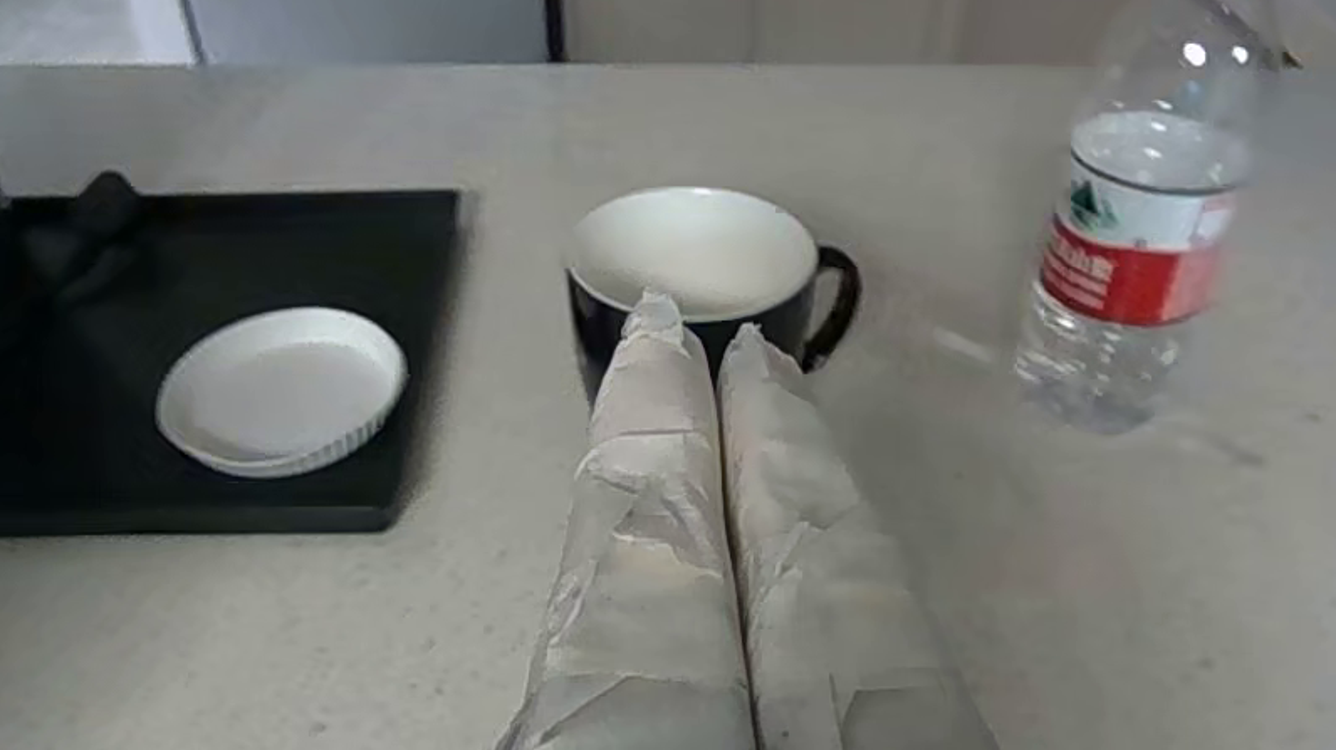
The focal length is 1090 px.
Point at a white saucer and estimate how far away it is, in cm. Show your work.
Pixel: (282, 388)
Endpoints: (156, 418), (404, 369)
Size in the image = √((404 - 156)² + (418 - 369)²) = 253 px
Physical size ≈ 10.4 cm
Depth = focal length · physical size / size in the image = 1090 · 10.4 / 253 = 44.8 cm
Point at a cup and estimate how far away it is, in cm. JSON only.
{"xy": [707, 245], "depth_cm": 43.8}
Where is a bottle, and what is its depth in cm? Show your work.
Pixel: (1192, 52)
Endpoints: (1075, 120), (1248, 175)
Size in the image = √((1248 - 1075)² + (175 - 120)²) = 182 px
Physical size ≈ 6.2 cm
Depth = focal length · physical size / size in the image = 1090 · 6.2 / 182 = 37.1 cm
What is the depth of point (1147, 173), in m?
0.38
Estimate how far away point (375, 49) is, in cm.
180.0
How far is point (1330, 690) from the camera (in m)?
0.36
